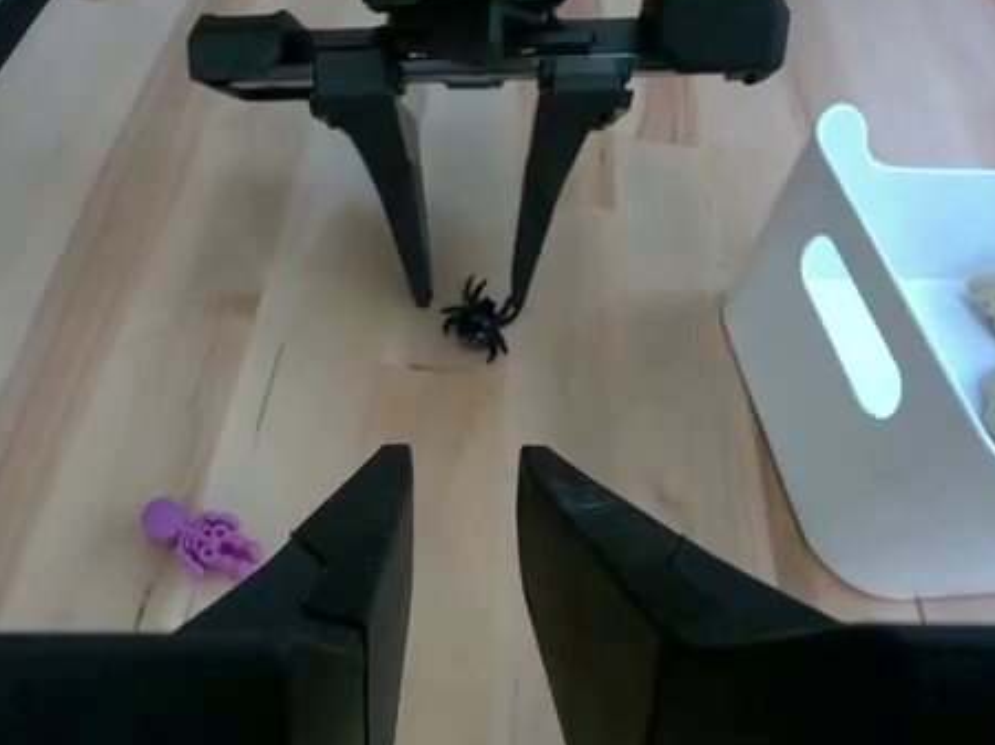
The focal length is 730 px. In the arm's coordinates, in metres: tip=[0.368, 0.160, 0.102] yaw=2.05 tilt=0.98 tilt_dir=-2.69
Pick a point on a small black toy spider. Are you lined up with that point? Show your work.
Small black toy spider: at (476, 321)
Where the gripper would land if lowered vertically: (433, 662)
Error right in the image ≈ 0.017 m
Error up in the image ≈ 0.114 m
Image right, in the arm's axes = (cos(yaw), sin(yaw)) = (cos(2.05), sin(2.05)) = (-0.461, 0.887)
Image up, in the arm's axes = (-sin(yaw), cos(yaw)) = (-0.887, -0.461)
Move = error right * image right + error up * image up = 0.017 * (-0.461, 0.887) + 0.114 * (-0.887, -0.461) = (-0.109, -0.037) m
Target = tip + move = (0.368, 0.160) + (-0.109, -0.037) = (0.259, 0.123) m
Distance to move = sqrt((-0.109)^2 + (-0.037)^2) = 0.115 m
Lined up (within 0.02 m)? 0.115 >= 0.02, so no
